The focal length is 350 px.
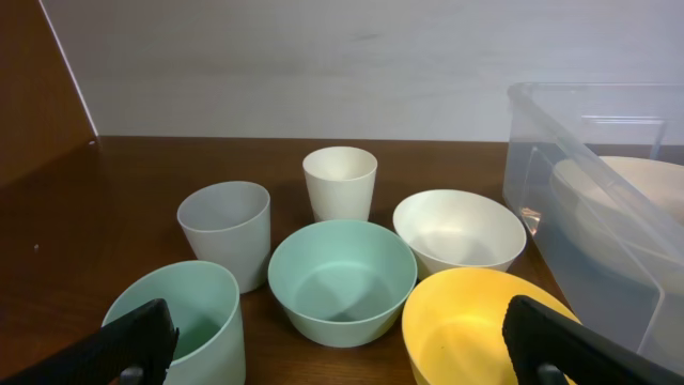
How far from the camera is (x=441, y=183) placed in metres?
0.485

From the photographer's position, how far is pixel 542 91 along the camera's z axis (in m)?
0.396

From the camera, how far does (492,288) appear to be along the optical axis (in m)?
0.270

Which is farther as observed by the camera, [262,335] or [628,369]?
[262,335]

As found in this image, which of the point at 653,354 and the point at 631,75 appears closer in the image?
the point at 653,354

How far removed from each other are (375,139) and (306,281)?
36.5 cm

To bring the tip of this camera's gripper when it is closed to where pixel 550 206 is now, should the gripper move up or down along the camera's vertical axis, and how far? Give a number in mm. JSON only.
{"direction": "up", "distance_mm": 21}

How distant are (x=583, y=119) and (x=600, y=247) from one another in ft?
0.780

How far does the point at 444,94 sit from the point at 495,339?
1.365 feet

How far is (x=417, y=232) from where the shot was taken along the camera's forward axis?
0.373 meters

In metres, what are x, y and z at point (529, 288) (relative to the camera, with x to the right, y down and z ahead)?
(0.137, 0.070, 0.254)

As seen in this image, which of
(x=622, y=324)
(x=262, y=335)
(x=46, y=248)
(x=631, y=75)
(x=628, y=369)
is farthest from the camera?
(x=631, y=75)

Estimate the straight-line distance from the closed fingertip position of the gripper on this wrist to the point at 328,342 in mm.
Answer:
173

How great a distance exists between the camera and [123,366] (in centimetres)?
7.4

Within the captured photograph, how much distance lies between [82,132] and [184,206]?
52.7 centimetres

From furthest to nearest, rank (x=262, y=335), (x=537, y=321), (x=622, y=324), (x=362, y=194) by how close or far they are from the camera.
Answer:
1. (x=362, y=194)
2. (x=262, y=335)
3. (x=622, y=324)
4. (x=537, y=321)

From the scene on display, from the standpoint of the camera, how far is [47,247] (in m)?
0.385

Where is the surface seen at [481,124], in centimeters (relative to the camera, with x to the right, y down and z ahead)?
(23.6, -11.8, 59.2)

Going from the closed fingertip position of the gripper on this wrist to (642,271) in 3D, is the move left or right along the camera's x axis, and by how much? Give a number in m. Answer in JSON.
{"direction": "right", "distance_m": 0.170}

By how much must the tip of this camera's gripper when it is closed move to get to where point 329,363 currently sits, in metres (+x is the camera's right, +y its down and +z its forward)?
(-0.009, 0.093, 0.164)

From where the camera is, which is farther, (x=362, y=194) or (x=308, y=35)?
(x=308, y=35)

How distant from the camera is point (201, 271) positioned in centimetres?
23.2

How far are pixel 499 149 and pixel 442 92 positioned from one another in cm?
13.3

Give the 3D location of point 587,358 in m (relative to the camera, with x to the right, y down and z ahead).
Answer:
(0.046, 0.031, 0.065)

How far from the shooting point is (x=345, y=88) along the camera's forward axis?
0.586m

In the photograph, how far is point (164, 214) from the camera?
0.435m

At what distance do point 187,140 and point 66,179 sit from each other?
0.633ft
